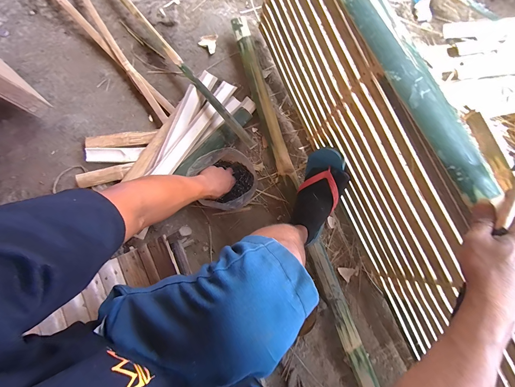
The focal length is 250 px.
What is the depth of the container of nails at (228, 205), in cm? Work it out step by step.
Edges: (185, 175), (256, 175)
Physical span: about 19.4 cm
Span in the image = 256 - 185 = 71 px
Depth = focal length * physical span / span in the image = 250 * 19.4 / 71 = 68.3 cm
